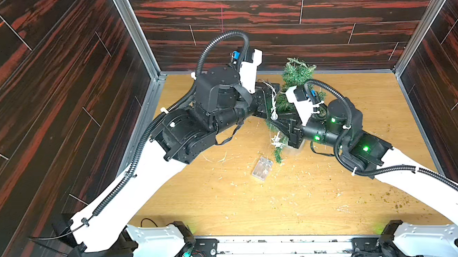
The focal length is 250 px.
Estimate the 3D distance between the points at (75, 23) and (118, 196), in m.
0.609
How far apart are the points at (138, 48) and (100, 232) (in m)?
0.898
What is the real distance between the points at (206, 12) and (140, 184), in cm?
75.8
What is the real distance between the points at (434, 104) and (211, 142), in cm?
94.6
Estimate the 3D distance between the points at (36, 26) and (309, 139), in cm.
71.1
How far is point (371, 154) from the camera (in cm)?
52.4
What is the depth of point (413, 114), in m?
1.118
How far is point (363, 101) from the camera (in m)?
1.120
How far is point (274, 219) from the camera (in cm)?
81.5
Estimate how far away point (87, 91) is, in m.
0.795
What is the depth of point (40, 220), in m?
0.625
